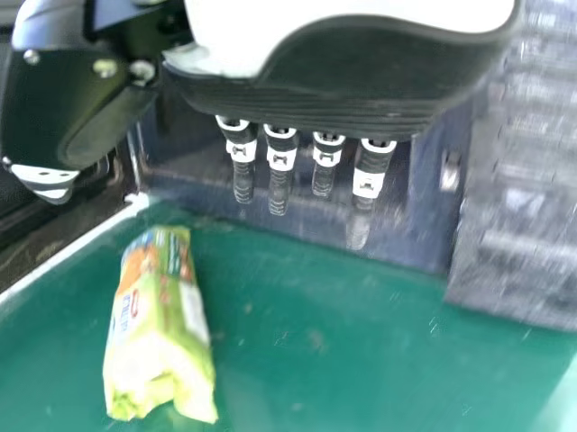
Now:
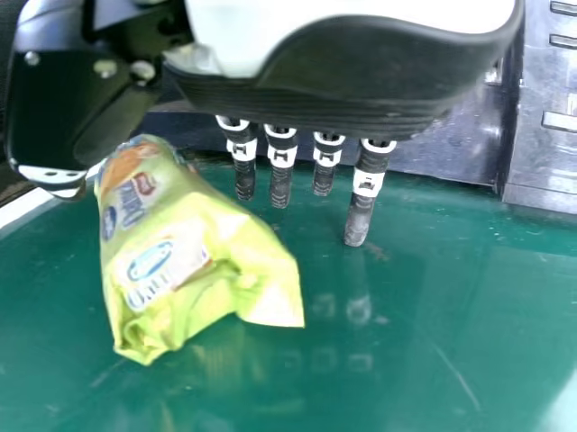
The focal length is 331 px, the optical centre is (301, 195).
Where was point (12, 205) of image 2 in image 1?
[46, 260]
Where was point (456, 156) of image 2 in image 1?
[419, 250]
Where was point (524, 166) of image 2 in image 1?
[472, 276]
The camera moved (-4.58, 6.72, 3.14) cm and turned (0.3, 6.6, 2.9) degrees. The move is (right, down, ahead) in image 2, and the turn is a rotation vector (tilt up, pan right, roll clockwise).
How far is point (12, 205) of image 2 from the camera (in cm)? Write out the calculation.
In image 1: (46, 260)
Lens distortion: too large to triangulate
Estimated depth ≈ 18.5 cm
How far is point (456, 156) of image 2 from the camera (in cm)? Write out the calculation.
In image 1: (419, 250)
Lens distortion: too large to triangulate
Estimated depth ≈ 21.6 cm
